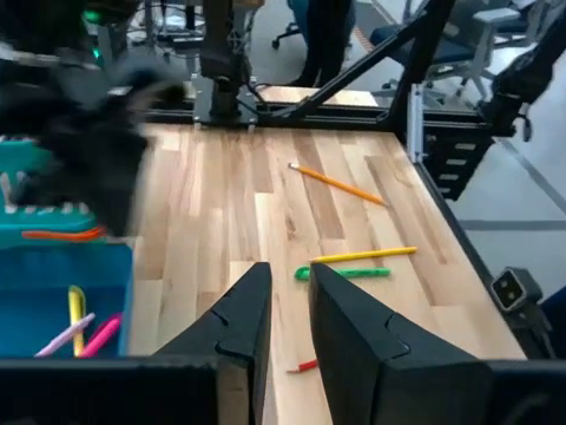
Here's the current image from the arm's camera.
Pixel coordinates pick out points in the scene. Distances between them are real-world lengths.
From the spot at [79, 241] to the spot at [337, 242] it is 35.6cm.
The distance from the camera to the spot at [191, 34] is 256.9cm.
Relative to the camera, the spot at [92, 73] sits at a depth of 26.5cm.
The spot at [172, 43] and the spot at [191, 34] sit about 15.2cm from each other.
